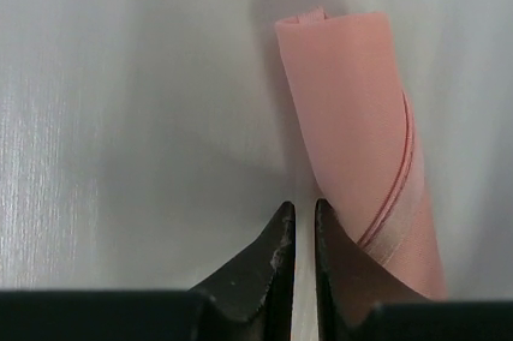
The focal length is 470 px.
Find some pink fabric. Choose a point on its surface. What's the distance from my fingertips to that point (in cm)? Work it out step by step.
Where the fingertips would meet: at (300, 208), depth ≈ 14.9 cm
Pink fabric: at (356, 118), depth ≈ 14.2 cm
Ahead = object depth - fingertip depth = 14.2 - 14.9 = -0.7 cm
Right of the fingertips ≈ 1.7 cm
Down from the fingertips ≈ -2.8 cm
Total distance = √(ahead² + right² + down²) = √((-0.7)² + 1.7² + (-2.8)²) = 3.3 cm
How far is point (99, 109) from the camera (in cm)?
12.5
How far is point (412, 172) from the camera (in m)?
0.148
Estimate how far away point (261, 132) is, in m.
0.145
